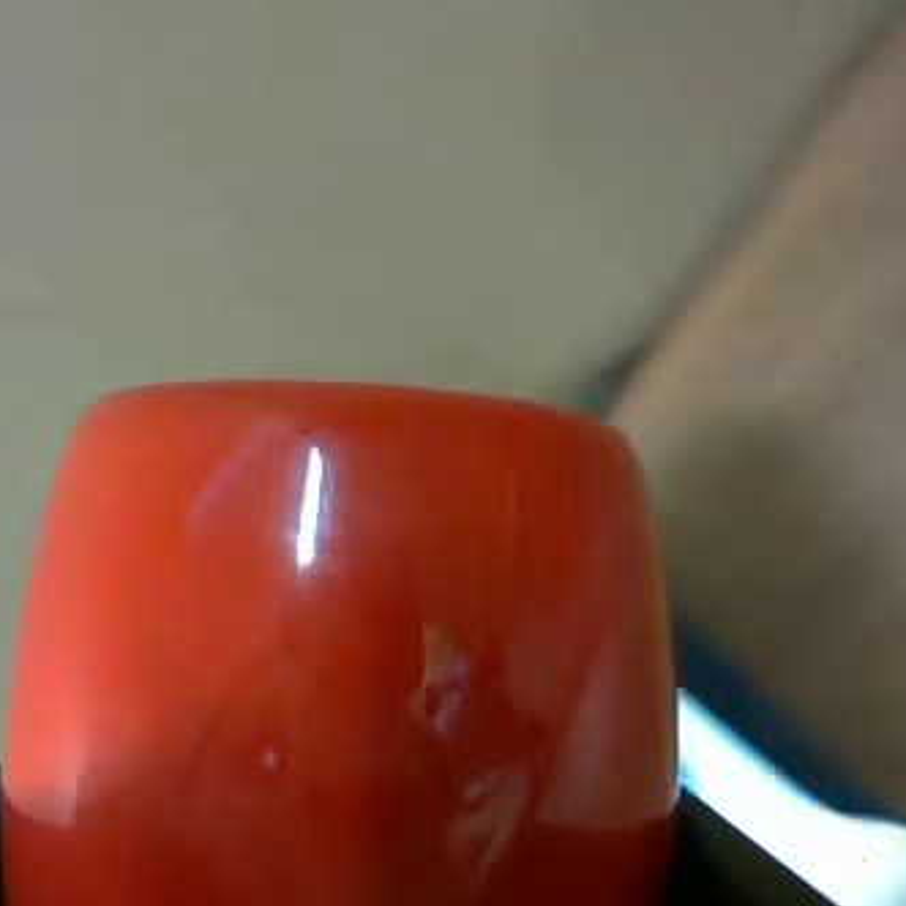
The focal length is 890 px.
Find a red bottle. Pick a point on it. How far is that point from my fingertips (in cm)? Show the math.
Where the fingertips would meet: at (328, 802), depth: about 9.5 cm
Red bottle: at (342, 757), depth: about 6.8 cm
Ahead = object depth - fingertip depth = 6.8 - 9.5 = -2.7 cm
Right of the fingertips: about 0.1 cm
Down from the fingertips: about -1.3 cm
Distance = sqrt(ahead^2 + right^2 + down^2) = sqrt((-2.7)^2 + 0.1^2 + (-1.3)^2) = 3.0 cm
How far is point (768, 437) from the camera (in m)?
0.263
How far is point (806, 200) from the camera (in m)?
0.263
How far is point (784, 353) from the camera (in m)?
0.262
